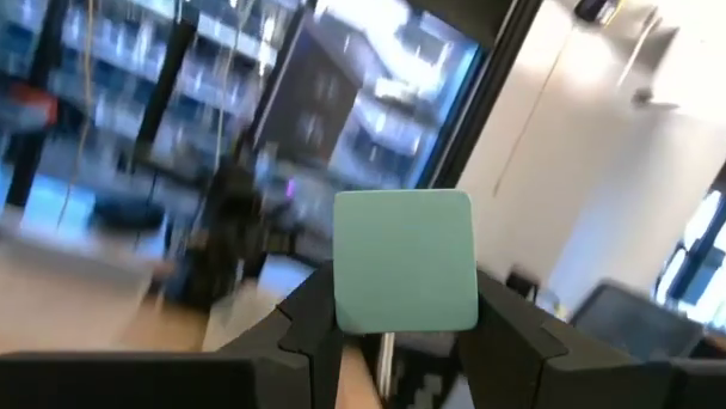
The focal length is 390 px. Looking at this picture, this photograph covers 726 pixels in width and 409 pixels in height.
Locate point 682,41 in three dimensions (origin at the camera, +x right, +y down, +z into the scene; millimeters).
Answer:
(2517, -1284, 3012)

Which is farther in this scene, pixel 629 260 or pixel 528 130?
pixel 629 260

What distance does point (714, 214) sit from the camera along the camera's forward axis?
11.078ft

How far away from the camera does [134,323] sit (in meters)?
0.618

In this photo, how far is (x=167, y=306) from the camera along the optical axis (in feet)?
2.303

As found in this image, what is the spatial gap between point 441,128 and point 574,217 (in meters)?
1.467

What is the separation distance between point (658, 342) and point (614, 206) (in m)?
2.130

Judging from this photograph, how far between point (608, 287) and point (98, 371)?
7.312 feet

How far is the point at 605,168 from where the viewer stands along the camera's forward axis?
3363 millimetres

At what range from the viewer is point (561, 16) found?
307.0 centimetres

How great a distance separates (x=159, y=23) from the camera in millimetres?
3022

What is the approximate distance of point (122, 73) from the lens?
303.8 cm

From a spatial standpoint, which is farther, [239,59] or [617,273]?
[617,273]

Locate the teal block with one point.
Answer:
(404,262)

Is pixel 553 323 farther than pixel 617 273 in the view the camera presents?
No

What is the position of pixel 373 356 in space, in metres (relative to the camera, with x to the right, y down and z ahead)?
(0.021, 0.325, 0.816)

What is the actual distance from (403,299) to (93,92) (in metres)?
3.733

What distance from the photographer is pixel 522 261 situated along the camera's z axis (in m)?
3.457
